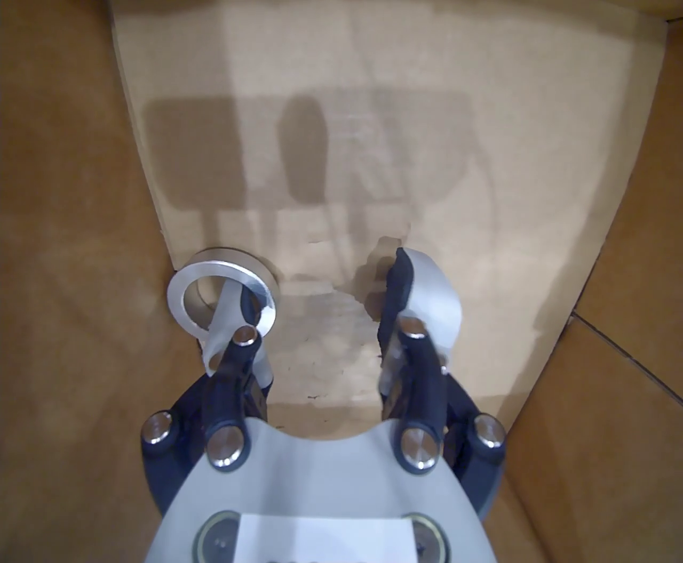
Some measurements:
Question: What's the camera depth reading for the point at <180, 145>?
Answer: 9.7cm

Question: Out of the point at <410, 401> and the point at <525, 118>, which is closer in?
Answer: The point at <410, 401>

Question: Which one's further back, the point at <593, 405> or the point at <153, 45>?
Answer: The point at <593, 405>

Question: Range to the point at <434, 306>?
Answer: 9.1cm

